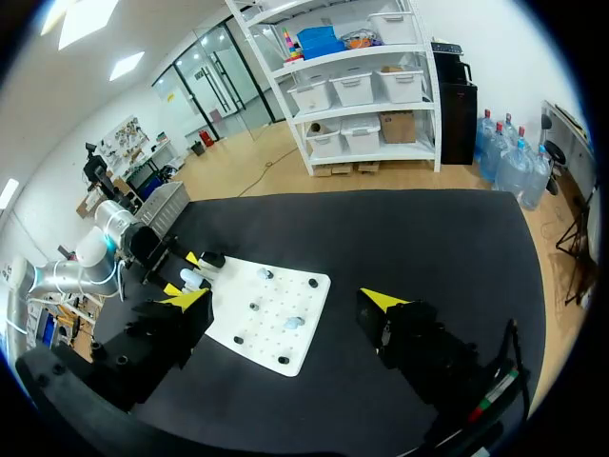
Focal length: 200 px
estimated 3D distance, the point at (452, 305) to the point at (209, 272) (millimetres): 431
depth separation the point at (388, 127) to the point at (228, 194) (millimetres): 862
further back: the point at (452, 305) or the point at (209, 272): point at (209, 272)
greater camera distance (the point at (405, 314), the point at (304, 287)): point at (304, 287)
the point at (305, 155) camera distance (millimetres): 1712
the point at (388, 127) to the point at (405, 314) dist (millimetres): 1675
